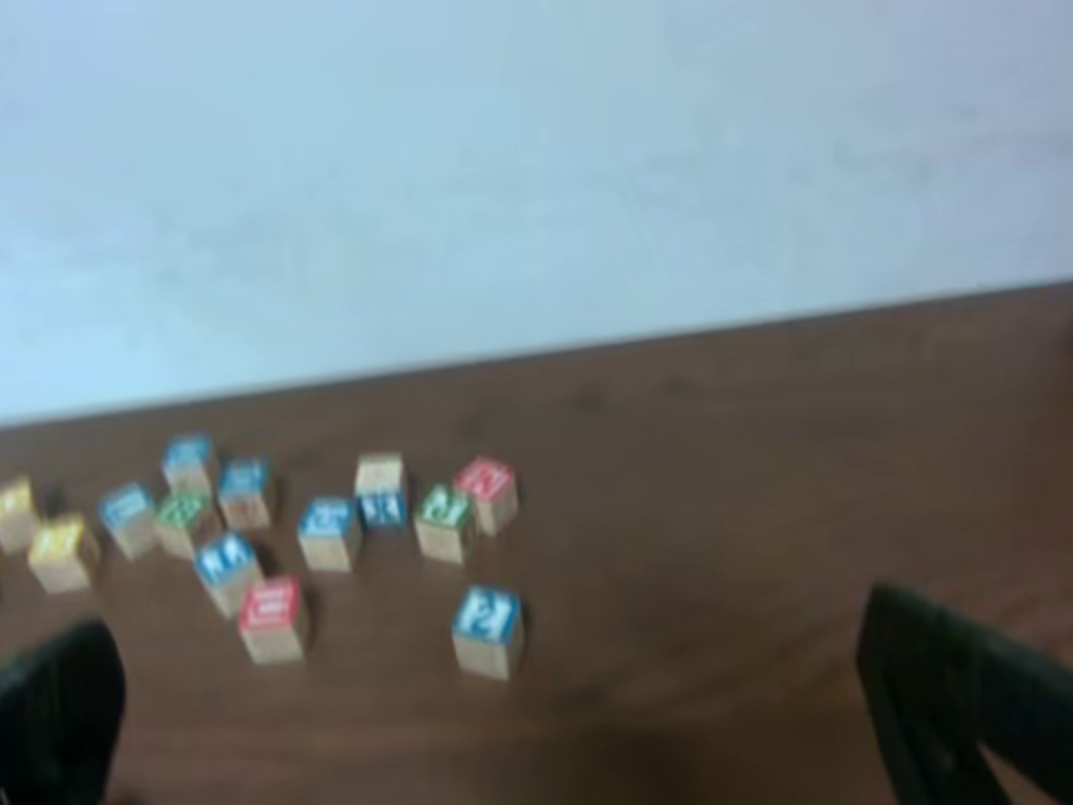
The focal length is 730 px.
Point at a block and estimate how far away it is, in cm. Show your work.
Pixel: (488, 633)
Edge pixels: (478, 674), (499, 592)
Apparent size = √((499 − 478)² + (674 − 592)²) = 85 px
Actual size ≈ 4.4 cm
Distance = focal length × actual size / apparent size = 730 × 4.4 / 85 = 37.8 cm
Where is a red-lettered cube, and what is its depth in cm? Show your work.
Pixel: (488, 479)
Edge pixels: (473, 461), (508, 521)
Apparent size = √((508 − 473)² + (521 − 461)²) = 69 px
Actual size ≈ 4.5 cm
Distance = focal length × actual size / apparent size = 730 × 4.5 / 69 = 47.6 cm
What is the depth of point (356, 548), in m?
0.466
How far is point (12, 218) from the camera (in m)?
0.545
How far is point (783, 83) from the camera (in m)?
0.526
